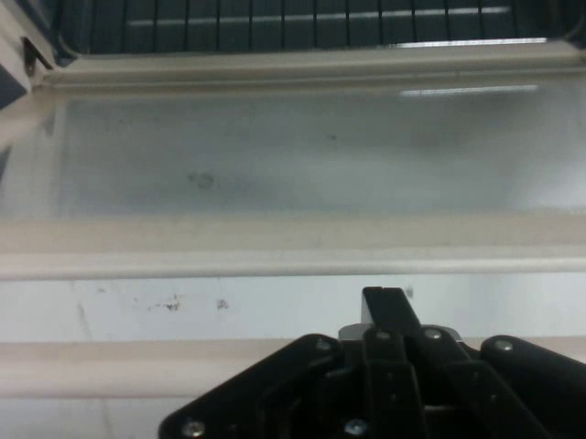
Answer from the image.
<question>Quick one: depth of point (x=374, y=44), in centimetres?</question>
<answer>43.0 centimeters</answer>
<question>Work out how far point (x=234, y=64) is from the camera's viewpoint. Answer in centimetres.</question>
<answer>42.6 centimeters</answer>
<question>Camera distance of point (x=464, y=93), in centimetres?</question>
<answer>43.0 centimeters</answer>
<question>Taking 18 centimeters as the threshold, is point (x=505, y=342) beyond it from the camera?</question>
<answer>no</answer>
